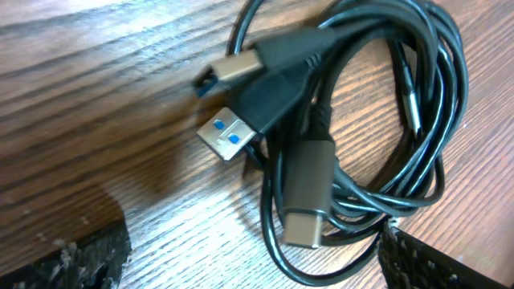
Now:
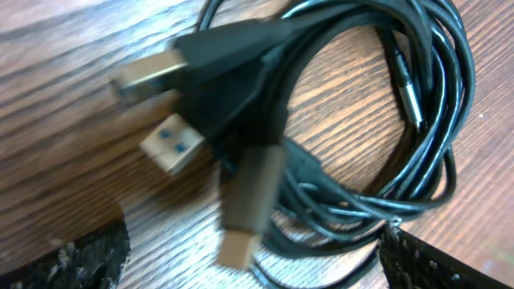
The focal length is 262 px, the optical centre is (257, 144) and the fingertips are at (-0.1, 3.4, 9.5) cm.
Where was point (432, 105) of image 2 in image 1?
[429, 114]
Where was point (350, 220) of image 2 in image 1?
[356, 214]
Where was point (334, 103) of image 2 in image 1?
[347, 106]
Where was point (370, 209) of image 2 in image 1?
[376, 204]
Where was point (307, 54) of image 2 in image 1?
[342, 61]
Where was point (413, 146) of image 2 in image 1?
[409, 149]
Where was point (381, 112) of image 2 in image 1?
[385, 117]
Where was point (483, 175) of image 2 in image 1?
[462, 179]
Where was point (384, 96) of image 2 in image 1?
[388, 103]
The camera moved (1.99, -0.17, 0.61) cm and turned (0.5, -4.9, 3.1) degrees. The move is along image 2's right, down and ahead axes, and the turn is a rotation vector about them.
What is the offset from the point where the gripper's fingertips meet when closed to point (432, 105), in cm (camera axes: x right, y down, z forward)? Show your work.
In image 1: (429, 114)
Lens distortion: small
With the camera's turn undone = (429, 114) rotated by (-0.5, 4.9, -3.1) degrees = (461, 104)
Shift in x = 461 - 432 = 29 px
Pixels from centre = 461 - 257 = 204 px
Depth = (focal length * move right - pixels from centre * move ahead) / shift = (262 * 1.99 - 204 * 0.61) / 29 = (521.38 - 124.44) / 29 = 396.94 / 29 = 13.7 cm
Right of the camera = (x - centre x) * depth / focal length = (432 - 257) * 13.7 / 262 = 9.2 cm
Down from the camera = (y - centre y) * depth / focal length = (105 - 144) * 13.7 / 262 = -2.0 cm
Offset = (right, down, depth) - fingertips = (9.2, -2.0, 13.7) - (-0.1, 3.4, 9.5) = (9.3, -5.4, 4.2) cm
Between the fingers? no
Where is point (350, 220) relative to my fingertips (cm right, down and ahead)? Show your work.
In image 1: (356, 214)
Lens distortion: small
With the camera's turn undone = (356, 214) rotated by (-0.5, 4.9, -3.1) degrees = (387, 213)
Shift in x = 387 - 350 = 37 px
Pixels from centre = 387 - 257 = 130 px
Depth = (focal length * move right - pixels from centre * move ahead) / shift = (262 * 1.99 - 130 * 0.61) / 37 = (521.38 - 79.3) / 37 = 442.08 / 37 = 11.9 cm
Right of the camera = (x - centre x) * depth / focal length = (350 - 257) * 11.9 / 262 = 4.2 cm
Down from the camera = (y - centre y) * depth / focal length = (220 - 144) * 11.9 / 262 = 3.5 cm
Offset = (right, down, depth) - fingertips = (4.2, 3.5, 11.9) - (-0.1, 3.4, 9.5) = (4.3, 0.1, 2.4) cm
Between the fingers? no
